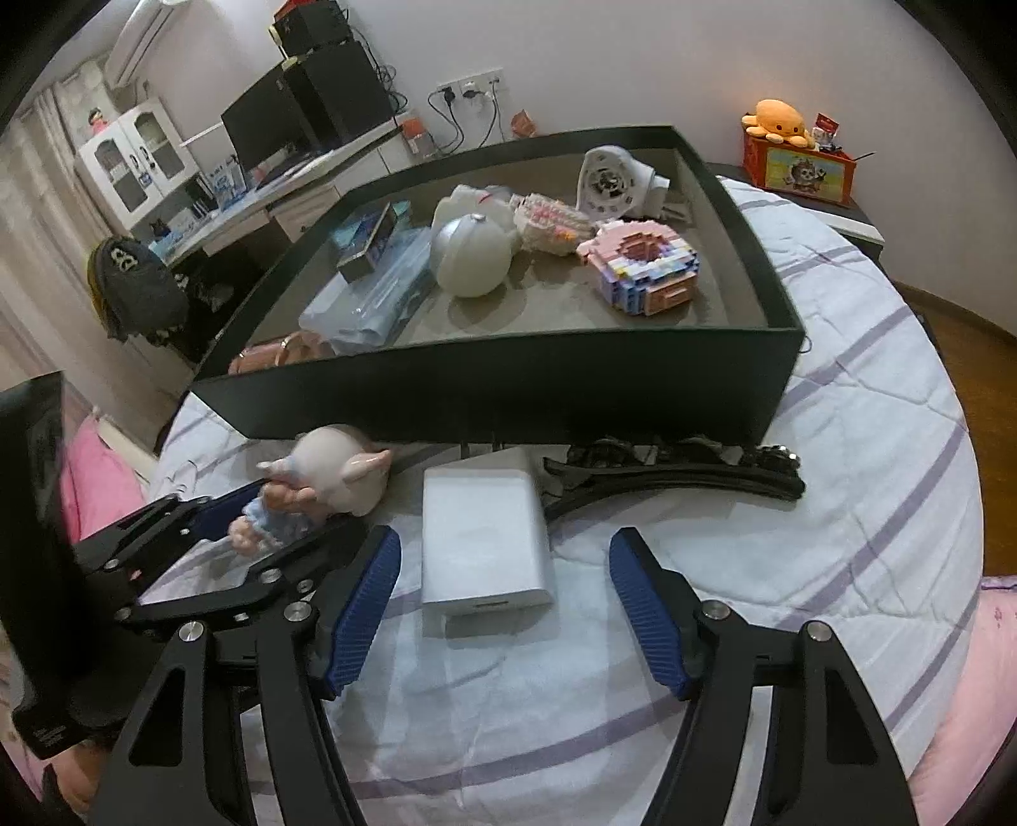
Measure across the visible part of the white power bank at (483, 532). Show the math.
Physical size ≈ 4.0 cm
Edge pixels: (422, 540), (546, 525)
Apparent size = sqrt((546 - 422)^2 + (540 - 525)^2) = 125 px
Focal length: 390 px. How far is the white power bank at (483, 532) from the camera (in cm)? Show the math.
Depth = focal length * physical size / apparent size = 390 * 4.0 / 125 = 12.5 cm
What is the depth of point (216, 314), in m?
1.425
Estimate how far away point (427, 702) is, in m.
0.107
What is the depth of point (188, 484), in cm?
20.9
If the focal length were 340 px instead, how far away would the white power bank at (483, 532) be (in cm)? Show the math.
Depth = focal length * physical size / apparent size = 340 * 4.0 / 125 = 10.9 cm
